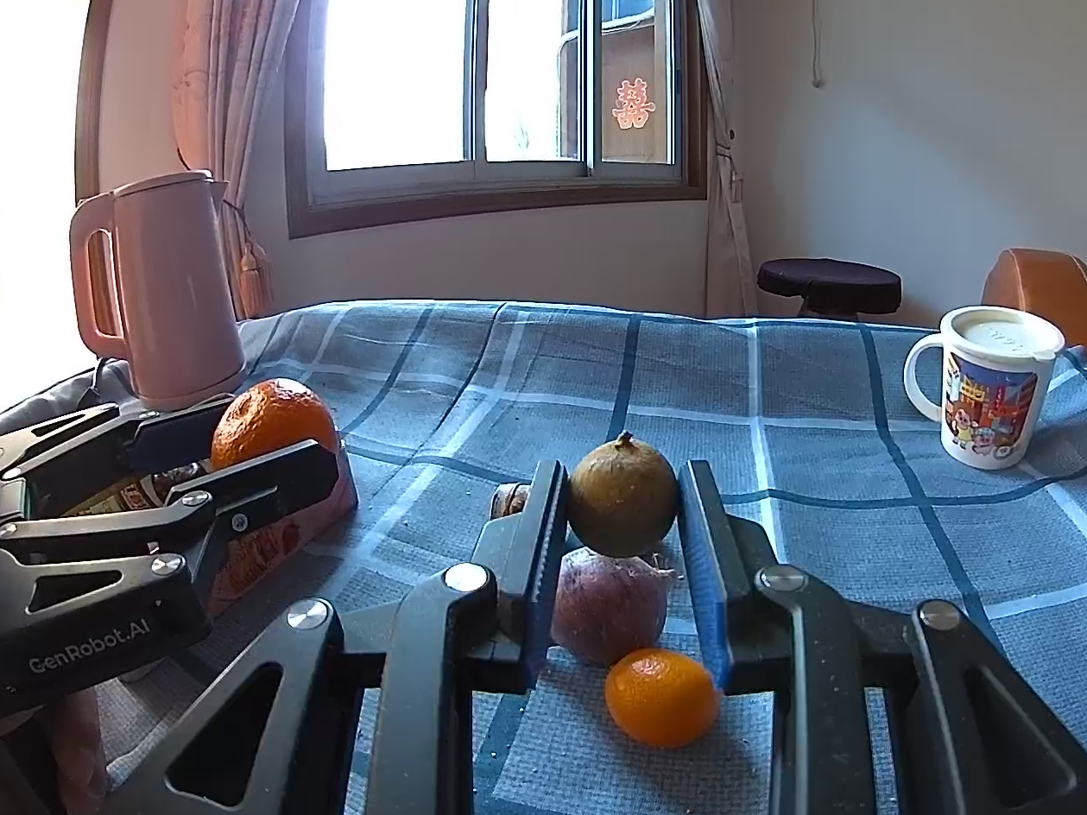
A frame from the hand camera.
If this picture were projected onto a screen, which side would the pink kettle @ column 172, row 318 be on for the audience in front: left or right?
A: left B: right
A

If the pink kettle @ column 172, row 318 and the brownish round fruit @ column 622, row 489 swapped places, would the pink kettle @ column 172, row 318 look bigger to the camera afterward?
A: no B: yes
B

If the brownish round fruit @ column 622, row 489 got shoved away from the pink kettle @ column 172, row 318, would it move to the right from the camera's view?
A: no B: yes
B

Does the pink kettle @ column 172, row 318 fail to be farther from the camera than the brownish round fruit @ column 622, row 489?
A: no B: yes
A

